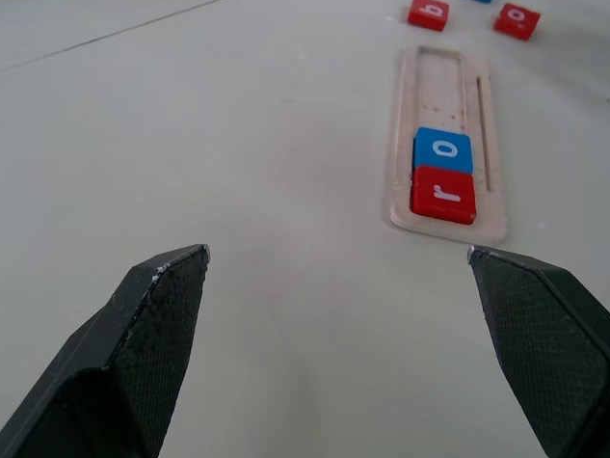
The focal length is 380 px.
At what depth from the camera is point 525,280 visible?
75mm

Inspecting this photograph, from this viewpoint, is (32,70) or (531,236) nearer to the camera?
(531,236)

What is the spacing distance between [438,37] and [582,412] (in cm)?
29.1

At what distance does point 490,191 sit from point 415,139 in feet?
0.16

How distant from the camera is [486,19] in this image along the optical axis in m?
0.31

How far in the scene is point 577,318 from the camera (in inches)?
2.44

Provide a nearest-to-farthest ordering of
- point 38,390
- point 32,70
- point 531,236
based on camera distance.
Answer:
point 38,390
point 531,236
point 32,70

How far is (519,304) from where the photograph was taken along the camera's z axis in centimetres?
7.8

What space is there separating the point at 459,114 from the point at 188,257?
20.5 cm

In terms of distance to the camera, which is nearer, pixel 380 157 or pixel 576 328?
pixel 576 328

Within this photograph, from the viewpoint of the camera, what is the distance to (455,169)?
201 millimetres

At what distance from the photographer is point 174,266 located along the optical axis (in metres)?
0.08

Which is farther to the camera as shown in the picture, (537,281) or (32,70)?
(32,70)

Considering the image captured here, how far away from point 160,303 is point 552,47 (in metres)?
0.35

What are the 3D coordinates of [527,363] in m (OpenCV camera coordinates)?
(0.045, 0.027, 0.075)

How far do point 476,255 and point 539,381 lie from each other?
0.04 metres

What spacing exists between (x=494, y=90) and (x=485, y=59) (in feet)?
0.12

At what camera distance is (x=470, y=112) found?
23.2cm

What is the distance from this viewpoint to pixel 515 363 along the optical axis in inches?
3.14

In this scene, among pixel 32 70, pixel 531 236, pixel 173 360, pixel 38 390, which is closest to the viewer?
pixel 38 390

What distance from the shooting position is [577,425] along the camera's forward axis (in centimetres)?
6.1

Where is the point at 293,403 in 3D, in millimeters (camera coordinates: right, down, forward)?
(-3, 51, 111)

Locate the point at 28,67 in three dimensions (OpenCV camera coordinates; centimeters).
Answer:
(-16.7, -9.8, 22.8)
